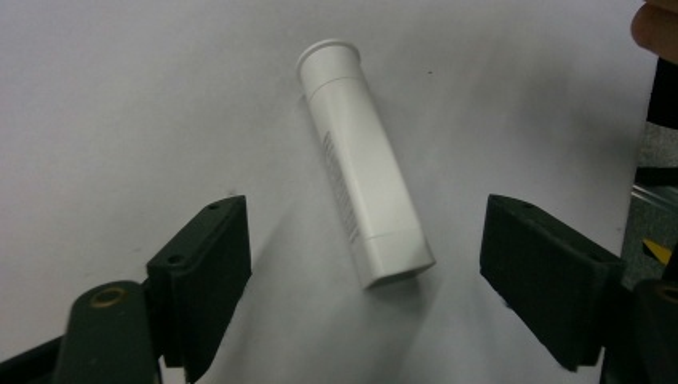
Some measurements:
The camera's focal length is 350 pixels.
the surface at (48, 188) range from camera: 12.0 cm
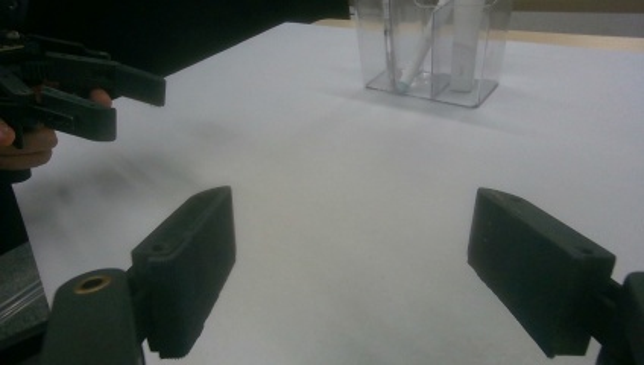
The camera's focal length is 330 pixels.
the surface at (556, 72) range from camera: 32.4 cm
